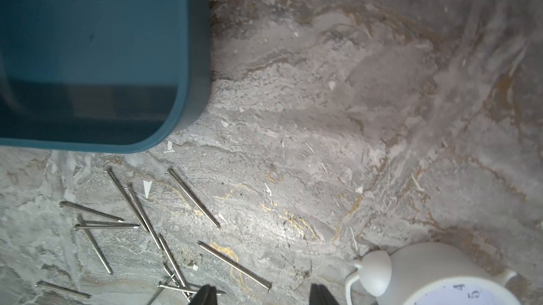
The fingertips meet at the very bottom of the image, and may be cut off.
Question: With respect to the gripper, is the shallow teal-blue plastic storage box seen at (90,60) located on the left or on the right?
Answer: left

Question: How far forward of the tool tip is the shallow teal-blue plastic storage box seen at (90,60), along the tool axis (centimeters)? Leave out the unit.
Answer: 15.5

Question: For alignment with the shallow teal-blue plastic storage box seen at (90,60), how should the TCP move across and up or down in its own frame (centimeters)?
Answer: 16.4 to the left, 8.8 up

